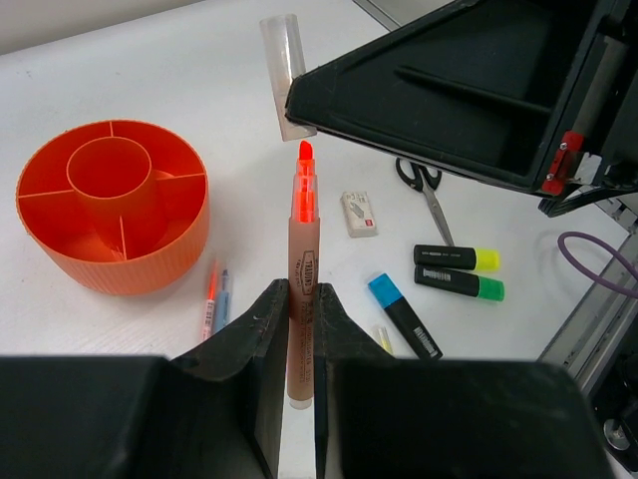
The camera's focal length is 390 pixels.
1. how long is the thing, the orange pen seen at (304, 217)
Give it in m.
Approx. 0.106 m
2. Jaw opening for the orange pen seen at (304, 217)? Give it in m.
Approx. 0.010 m
3. How far is the orange pen seen at (304, 217) from where the picture was taken? Give it in m.
Approx. 0.130 m
4. Checking: how far is the blue pen seen at (222, 298) from the orange pen seen at (304, 217)? Give it in m.
Approx. 0.279 m
